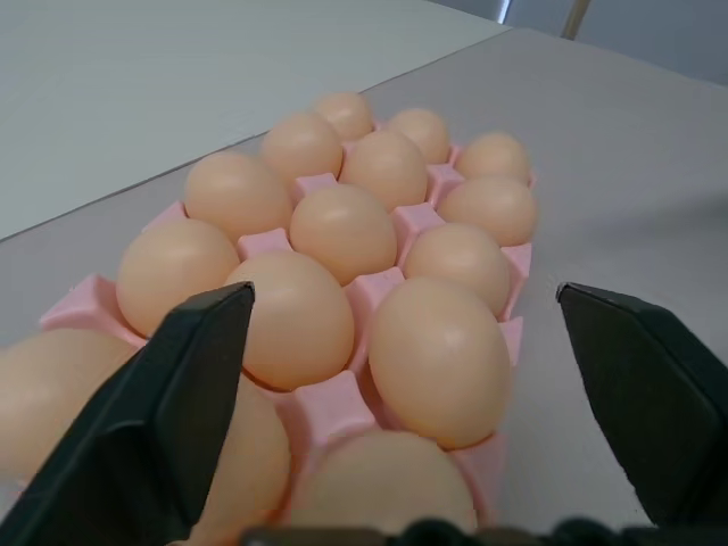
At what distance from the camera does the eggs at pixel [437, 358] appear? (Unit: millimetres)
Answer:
About 112mm
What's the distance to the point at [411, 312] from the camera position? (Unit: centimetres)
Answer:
About 12.0cm
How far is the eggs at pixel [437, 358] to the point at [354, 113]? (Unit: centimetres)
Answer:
About 16.4cm
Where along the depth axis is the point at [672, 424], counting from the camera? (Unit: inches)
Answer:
About 2.6in
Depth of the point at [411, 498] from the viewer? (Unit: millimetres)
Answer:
About 94mm
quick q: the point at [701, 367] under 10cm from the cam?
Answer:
Yep
